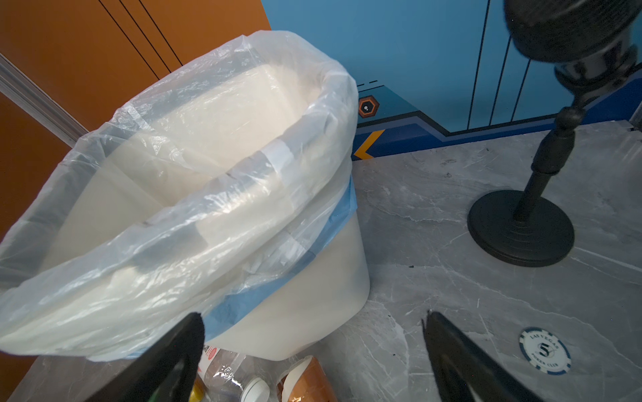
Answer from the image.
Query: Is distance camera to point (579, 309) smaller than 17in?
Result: Yes.
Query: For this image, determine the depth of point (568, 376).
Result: 9in.
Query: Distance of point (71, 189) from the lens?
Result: 8in.
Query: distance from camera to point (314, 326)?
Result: 11in.
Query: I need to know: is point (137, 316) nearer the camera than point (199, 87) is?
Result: Yes.
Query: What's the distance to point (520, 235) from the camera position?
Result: 12in.
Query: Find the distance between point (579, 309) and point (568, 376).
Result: 3in.
